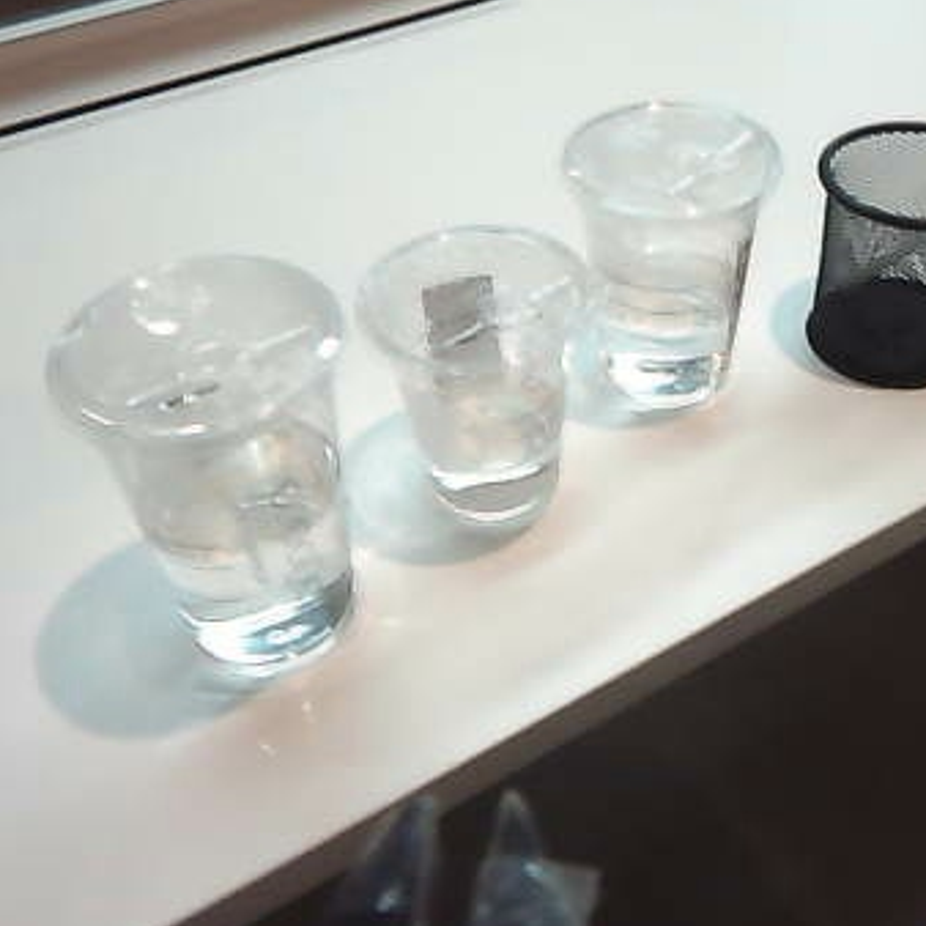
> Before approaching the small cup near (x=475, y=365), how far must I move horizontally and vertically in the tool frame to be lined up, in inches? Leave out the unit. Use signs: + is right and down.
-1.4, 6.0
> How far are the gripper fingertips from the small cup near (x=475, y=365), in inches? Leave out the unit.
14.9
